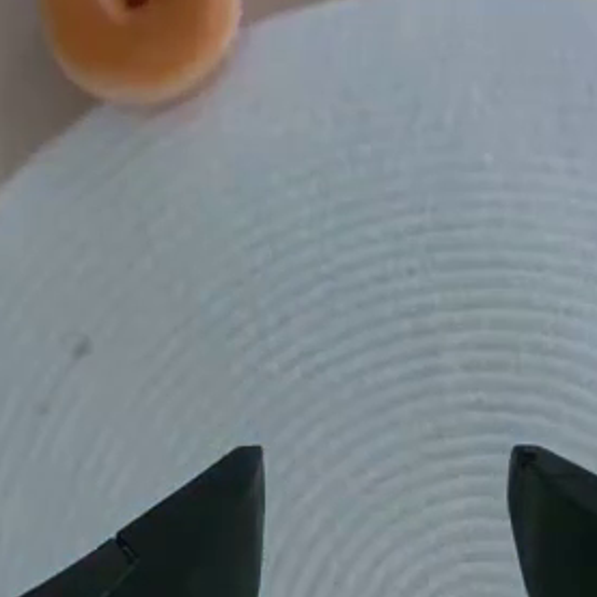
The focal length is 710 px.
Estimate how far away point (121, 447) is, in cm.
19.1
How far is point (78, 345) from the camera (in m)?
0.191
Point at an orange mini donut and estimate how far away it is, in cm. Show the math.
Pixel: (139, 33)
Opposite edges: (50, 42), (229, 42)
Span in the image = 229 − 50 = 179 px
Actual span ≈ 4.4 cm
Distance = focal length × actual span / span in the image = 710 × 4.4 / 179 = 17.5 cm
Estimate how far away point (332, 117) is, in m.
0.191
